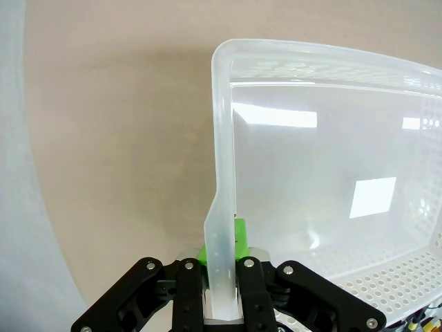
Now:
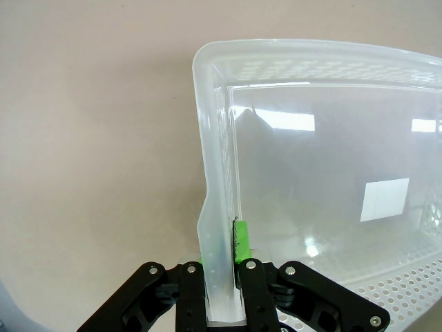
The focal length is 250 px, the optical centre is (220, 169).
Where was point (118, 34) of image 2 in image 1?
[391, 33]
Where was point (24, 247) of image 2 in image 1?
hidden
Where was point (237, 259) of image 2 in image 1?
on the gripper
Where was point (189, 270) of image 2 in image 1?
on the gripper
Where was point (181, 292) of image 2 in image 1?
on the gripper
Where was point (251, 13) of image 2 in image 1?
out of view
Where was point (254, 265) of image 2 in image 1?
on the gripper
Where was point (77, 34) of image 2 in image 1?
[354, 15]
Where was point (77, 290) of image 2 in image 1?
hidden
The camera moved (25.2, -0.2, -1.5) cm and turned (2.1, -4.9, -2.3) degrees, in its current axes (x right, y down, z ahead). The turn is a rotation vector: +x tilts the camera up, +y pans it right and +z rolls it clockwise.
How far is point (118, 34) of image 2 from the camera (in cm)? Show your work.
Match in image 1: (391, 33)
Lens distortion: too large to triangulate
Depth by eye ≈ 16.7 cm
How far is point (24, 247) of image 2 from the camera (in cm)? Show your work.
Match in image 1: hidden, so can't triangulate
Depth by eye ≈ 24.9 cm
